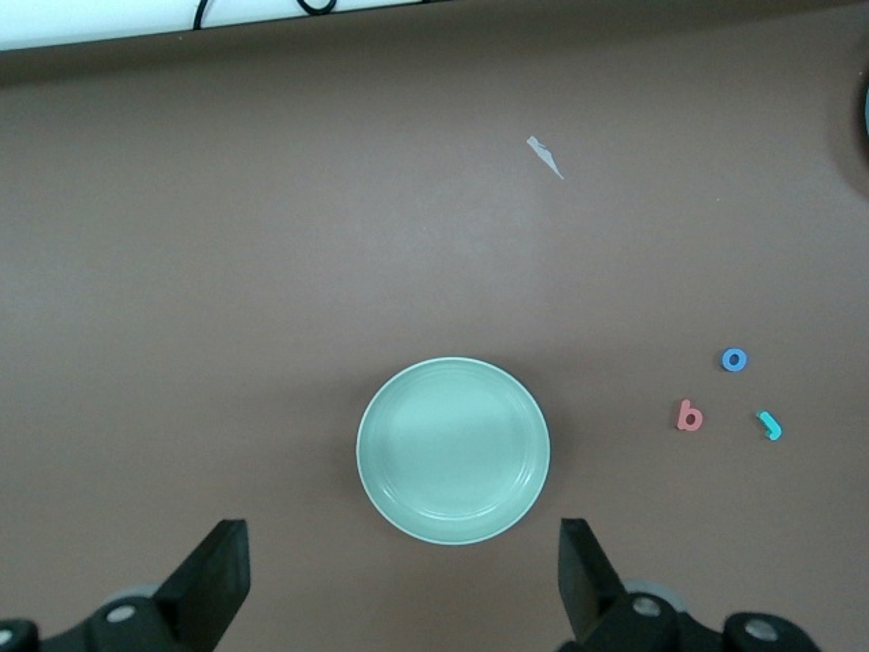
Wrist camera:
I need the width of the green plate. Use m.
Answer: around 0.197 m
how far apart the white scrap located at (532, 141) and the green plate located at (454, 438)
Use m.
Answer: around 0.317 m
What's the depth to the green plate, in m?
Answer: around 0.558 m
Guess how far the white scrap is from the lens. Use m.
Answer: around 0.536 m
